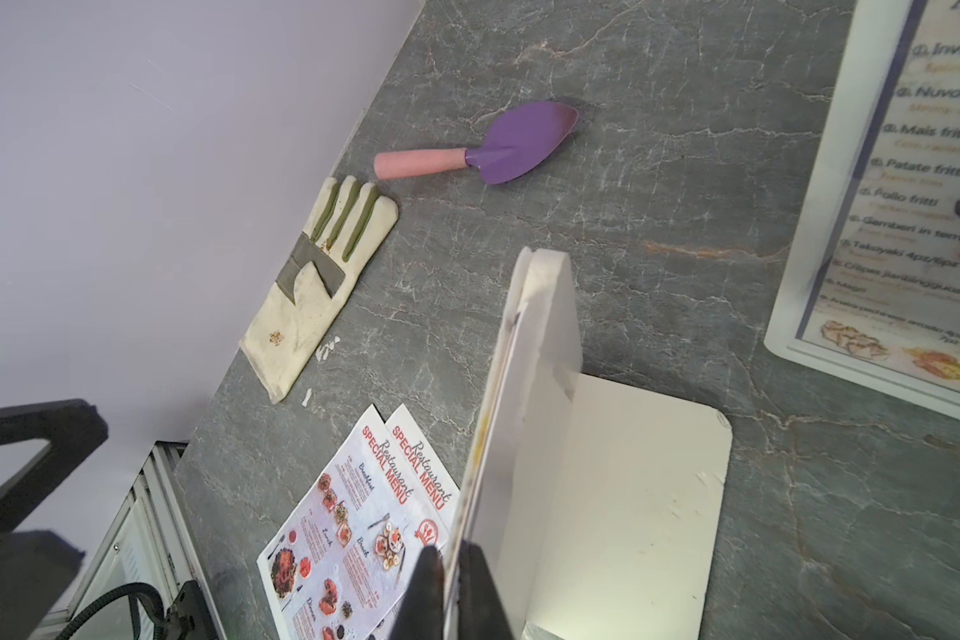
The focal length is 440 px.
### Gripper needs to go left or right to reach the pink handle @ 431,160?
That's left.

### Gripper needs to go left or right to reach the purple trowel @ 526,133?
That's right.

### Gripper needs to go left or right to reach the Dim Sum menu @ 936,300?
That's right.

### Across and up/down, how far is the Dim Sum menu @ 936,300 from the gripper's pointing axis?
You'd move 19.0 cm to the right and 2.1 cm up.

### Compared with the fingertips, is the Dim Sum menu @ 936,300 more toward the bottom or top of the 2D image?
The Dim Sum menu @ 936,300 is closer to the top edge than the fingertips.

